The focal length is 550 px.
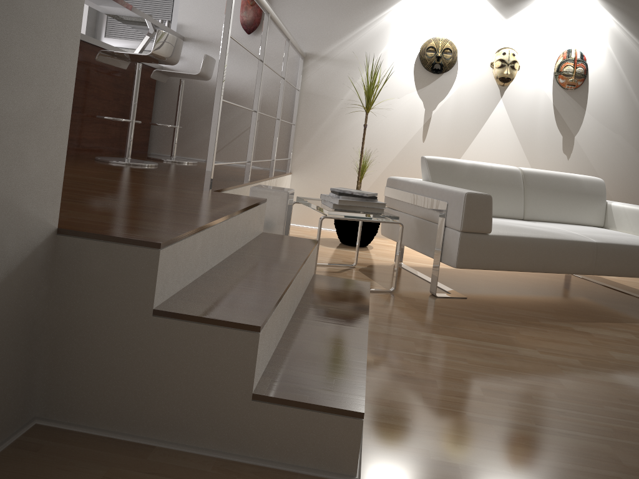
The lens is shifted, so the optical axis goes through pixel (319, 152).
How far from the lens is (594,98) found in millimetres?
4481

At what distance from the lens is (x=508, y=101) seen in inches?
179

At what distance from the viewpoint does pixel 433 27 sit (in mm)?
4617

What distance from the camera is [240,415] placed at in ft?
3.99

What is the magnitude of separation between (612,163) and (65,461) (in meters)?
4.47

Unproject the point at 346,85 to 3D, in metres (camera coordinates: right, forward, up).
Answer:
(0.23, 4.69, 0.58)

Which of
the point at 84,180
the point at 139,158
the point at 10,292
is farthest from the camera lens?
the point at 139,158

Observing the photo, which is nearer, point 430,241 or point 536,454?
point 536,454

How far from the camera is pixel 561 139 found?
451 cm

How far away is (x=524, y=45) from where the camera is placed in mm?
4540

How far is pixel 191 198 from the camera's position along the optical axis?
210 centimetres

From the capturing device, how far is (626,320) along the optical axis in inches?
114

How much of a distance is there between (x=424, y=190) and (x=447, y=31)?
6.59ft

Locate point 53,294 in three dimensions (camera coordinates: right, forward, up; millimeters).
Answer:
(-615, 1262, -329)

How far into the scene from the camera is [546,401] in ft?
5.69

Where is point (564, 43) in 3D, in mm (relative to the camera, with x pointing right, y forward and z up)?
(2021, 4508, 893)

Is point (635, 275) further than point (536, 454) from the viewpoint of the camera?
Yes

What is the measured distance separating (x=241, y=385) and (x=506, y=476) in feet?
2.17

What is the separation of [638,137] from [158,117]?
405 centimetres

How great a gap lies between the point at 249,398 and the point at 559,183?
3110mm

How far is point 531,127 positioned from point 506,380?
3057mm

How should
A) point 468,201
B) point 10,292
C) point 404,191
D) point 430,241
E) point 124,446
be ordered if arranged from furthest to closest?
point 404,191 > point 430,241 > point 468,201 > point 124,446 > point 10,292
